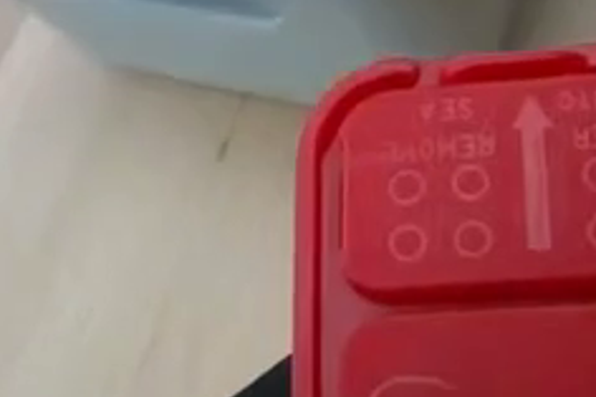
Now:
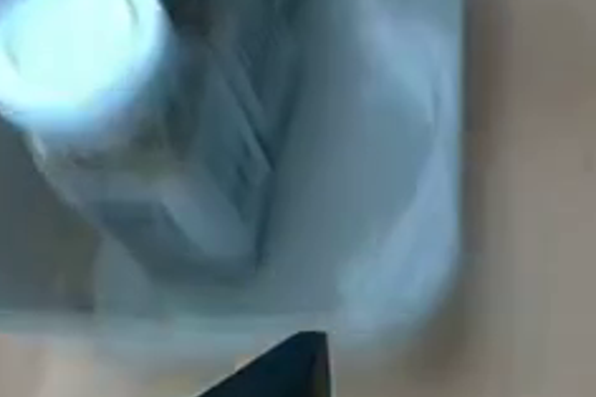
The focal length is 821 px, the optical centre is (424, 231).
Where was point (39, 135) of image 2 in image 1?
out of view
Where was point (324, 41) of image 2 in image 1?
out of view
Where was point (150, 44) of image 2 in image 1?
out of view
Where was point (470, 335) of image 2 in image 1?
hidden
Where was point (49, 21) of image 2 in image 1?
out of view
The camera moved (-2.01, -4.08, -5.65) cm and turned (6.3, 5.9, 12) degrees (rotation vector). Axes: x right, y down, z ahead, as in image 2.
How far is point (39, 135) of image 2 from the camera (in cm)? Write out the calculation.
Same point in image 1: out of view, so can't triangulate
Depth by eye ≈ 18.6 cm
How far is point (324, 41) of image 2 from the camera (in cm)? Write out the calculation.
Same point in image 1: out of view, so can't triangulate
Depth by eye ≈ 31.3 cm
